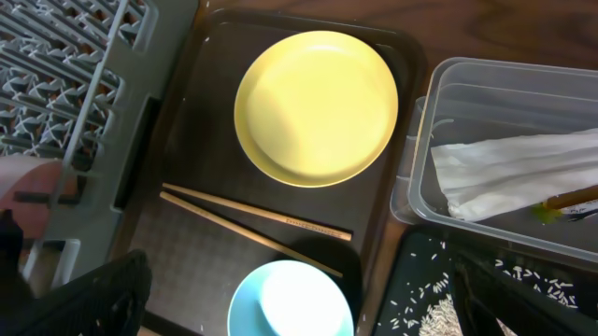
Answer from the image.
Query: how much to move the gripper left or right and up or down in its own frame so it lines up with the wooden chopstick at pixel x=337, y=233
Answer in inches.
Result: 1.7 in to the right, 5.2 in down
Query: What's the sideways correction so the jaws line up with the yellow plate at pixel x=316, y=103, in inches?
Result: 0.9 in to the right
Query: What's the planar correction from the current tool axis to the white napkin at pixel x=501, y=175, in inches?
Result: 7.7 in to the right, 2.2 in down
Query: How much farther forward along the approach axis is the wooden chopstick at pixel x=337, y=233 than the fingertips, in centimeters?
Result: roughly 19.7 cm
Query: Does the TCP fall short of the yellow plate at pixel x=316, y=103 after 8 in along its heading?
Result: yes
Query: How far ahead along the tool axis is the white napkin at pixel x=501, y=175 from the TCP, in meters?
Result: roughly 0.189 m
